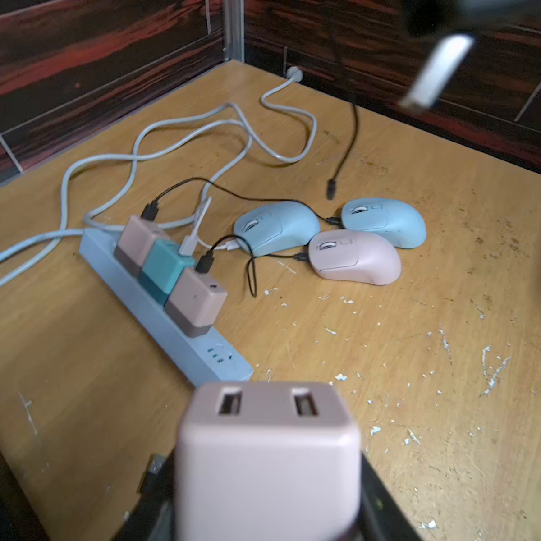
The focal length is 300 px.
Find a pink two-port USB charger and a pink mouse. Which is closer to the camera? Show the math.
Pink two-port USB charger: pixel (268, 450), depth ≈ 6.1 cm
Pink mouse: pixel (355, 257), depth ≈ 32.7 cm
Compare the depths: 6.1 < 32.7
Closer: pink two-port USB charger
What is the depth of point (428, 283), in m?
0.352
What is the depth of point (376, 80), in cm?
57.1
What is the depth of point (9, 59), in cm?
38.8
